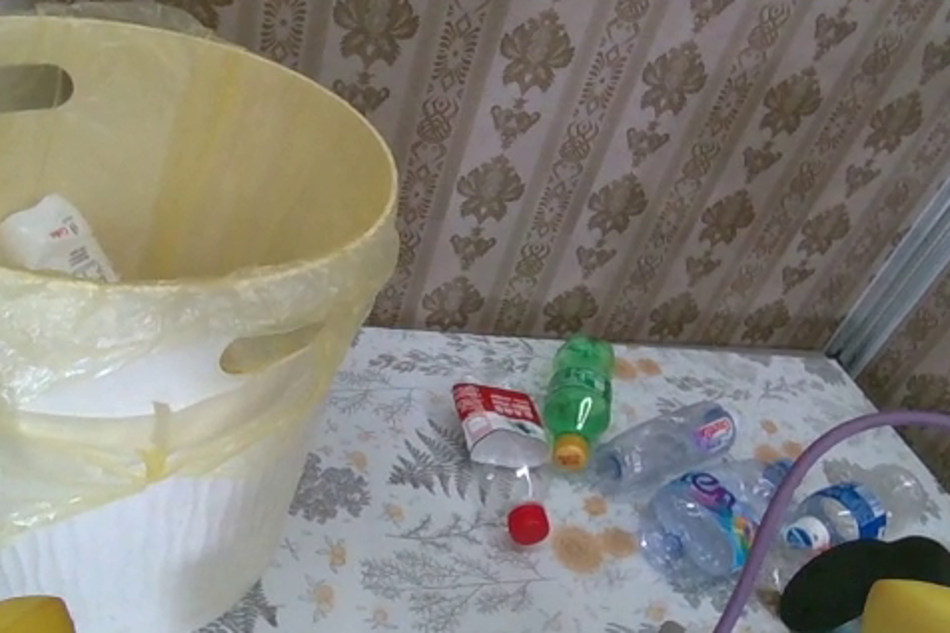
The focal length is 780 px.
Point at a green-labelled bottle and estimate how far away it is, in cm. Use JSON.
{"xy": [581, 392], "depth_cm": 70.6}
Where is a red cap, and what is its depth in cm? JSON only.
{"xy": [527, 520], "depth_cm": 59.8}
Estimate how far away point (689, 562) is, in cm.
62.6
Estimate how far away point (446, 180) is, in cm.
72.1
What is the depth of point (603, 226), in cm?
80.5
